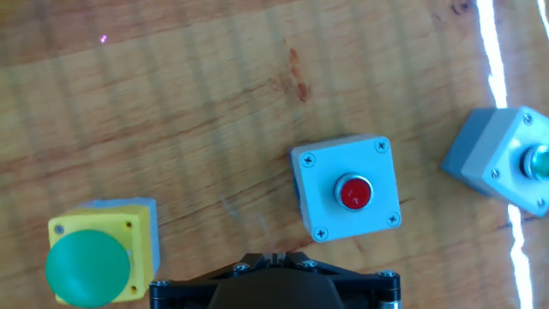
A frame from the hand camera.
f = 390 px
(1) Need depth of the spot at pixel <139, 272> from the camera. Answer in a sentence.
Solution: In camera coordinates, the spot at pixel <139, 272> has a depth of 0.316m.
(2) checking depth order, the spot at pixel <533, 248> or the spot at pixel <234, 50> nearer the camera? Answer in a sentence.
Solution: Comparing how far the spot at pixel <533, 248> and the spot at pixel <234, 50> are from the camera, the nearer is the spot at pixel <234, 50>.
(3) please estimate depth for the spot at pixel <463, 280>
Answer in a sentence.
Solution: The spot at pixel <463, 280> is at a depth of 0.424m.
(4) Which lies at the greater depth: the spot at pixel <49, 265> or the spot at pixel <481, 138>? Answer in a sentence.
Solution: Comparing the spot at pixel <481, 138> and the spot at pixel <49, 265>, the more distant object is the spot at pixel <481, 138>.
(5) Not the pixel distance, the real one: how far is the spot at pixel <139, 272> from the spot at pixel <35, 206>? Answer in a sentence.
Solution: The straight-line distance between the spot at pixel <139, 272> and the spot at pixel <35, 206> is 0.135m.
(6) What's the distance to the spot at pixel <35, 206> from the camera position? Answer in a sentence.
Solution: The depth of the spot at pixel <35, 206> is 0.366m.
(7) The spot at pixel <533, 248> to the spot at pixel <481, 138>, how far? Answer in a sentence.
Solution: The spot at pixel <533, 248> and the spot at pixel <481, 138> are 0.166m apart.
